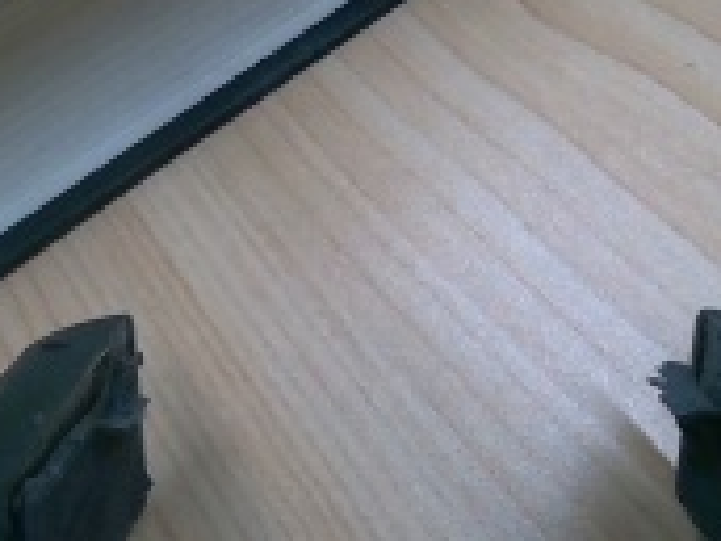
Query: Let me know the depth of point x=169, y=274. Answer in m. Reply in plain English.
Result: The distance between the lens and point x=169, y=274 is 0.120 metres.
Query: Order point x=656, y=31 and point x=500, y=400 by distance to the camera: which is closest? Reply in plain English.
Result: Point x=656, y=31 and point x=500, y=400 differ in depth, and the closer of them is point x=500, y=400.
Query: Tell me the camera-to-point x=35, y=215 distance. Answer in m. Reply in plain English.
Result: Point x=35, y=215 sits 0.121 metres from the camera.
